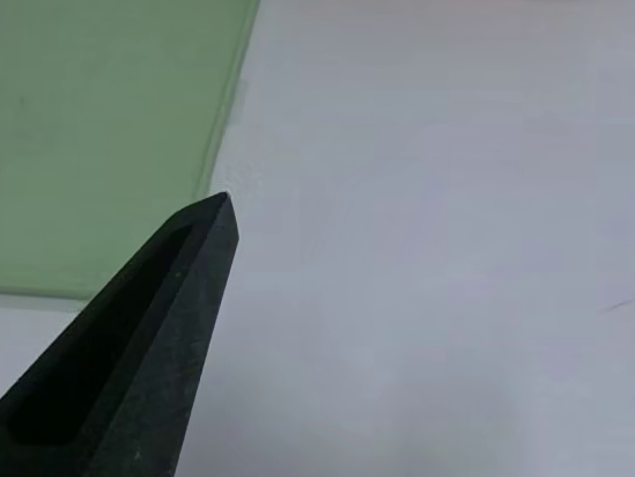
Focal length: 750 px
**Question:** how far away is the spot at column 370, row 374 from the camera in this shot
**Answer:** 31.8 cm

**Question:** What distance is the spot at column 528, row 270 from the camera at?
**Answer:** 33.8 cm

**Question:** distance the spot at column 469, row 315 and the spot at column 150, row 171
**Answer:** 16.9 cm

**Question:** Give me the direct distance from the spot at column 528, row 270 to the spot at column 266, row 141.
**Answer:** 14.7 cm

